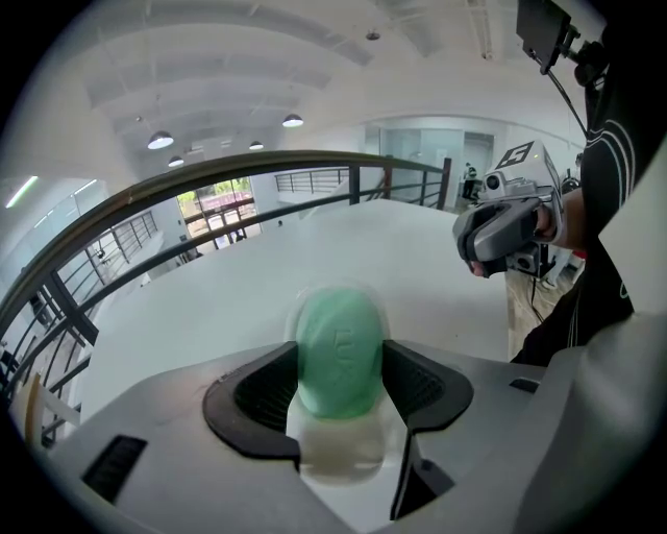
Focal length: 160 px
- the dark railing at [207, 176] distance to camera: 40.6 centimetres
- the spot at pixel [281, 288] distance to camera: 27.3 centimetres
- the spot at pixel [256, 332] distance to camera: 19.1 centimetres
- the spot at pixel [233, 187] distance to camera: 562.5 centimetres
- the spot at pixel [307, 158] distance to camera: 64.2 centimetres
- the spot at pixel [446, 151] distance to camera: 379.2 centimetres
